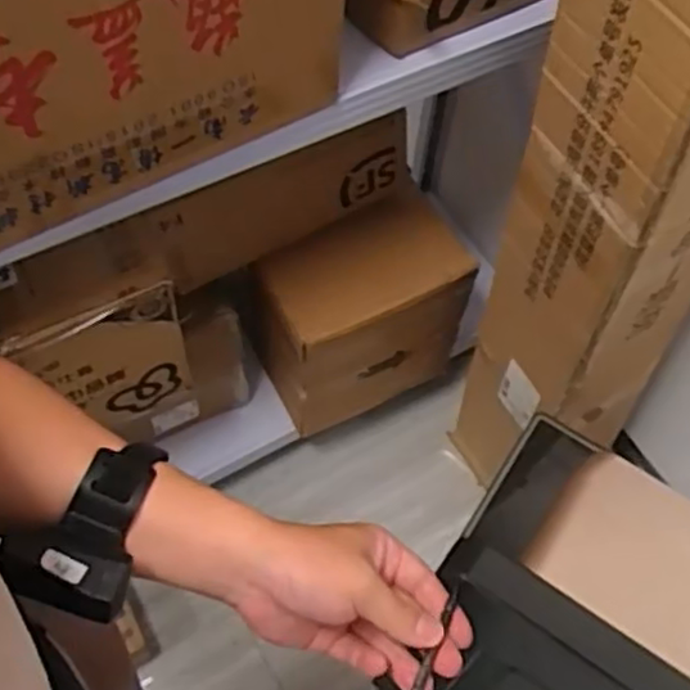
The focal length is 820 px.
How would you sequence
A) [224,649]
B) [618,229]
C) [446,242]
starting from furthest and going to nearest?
1. [224,649]
2. [446,242]
3. [618,229]

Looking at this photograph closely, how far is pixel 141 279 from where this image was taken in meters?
0.935

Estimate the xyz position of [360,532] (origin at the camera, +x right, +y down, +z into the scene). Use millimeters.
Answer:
(10, 115, 511)

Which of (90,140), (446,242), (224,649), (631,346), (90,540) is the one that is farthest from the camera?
(224,649)

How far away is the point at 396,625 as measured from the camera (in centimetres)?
47.5

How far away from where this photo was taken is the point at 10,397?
1.565 feet

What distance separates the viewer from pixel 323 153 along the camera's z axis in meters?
1.165

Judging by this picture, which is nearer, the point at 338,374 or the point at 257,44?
the point at 257,44

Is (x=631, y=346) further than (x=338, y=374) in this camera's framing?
No

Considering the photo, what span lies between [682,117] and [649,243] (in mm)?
164

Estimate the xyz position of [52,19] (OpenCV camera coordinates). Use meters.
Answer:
(-0.210, -0.233, 0.583)

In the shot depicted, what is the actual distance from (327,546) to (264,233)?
0.837m

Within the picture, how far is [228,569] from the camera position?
47.8 centimetres

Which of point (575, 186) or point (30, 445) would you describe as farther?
point (575, 186)

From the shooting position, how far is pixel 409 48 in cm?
91.1

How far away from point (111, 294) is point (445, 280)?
0.569m

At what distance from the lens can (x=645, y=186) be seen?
77.8 cm

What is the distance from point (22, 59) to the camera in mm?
594

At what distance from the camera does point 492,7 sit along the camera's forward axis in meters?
0.911

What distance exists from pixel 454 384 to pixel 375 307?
21.47 inches

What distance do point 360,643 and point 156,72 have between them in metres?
0.475

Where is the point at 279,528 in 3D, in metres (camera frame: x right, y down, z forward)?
(-0.038, 0.107, 0.487)

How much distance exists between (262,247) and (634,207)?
633mm
